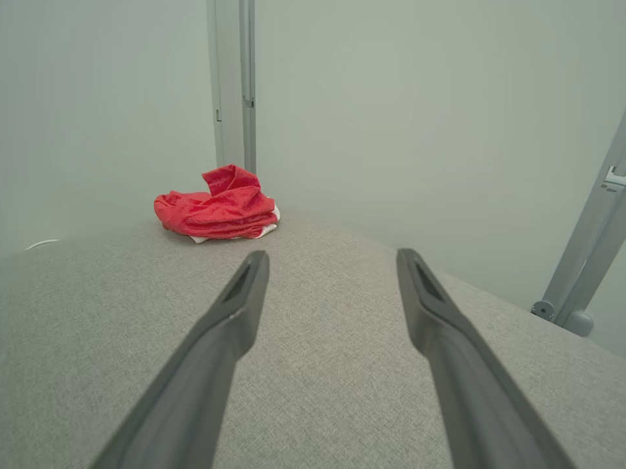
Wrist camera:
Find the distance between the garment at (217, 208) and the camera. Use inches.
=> 16.2
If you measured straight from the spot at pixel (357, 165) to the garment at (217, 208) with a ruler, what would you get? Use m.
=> 0.430
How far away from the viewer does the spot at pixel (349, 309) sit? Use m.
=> 0.321
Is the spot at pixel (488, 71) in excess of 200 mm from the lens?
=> Yes
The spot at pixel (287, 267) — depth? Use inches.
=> 15.4
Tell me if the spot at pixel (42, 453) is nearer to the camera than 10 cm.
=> No
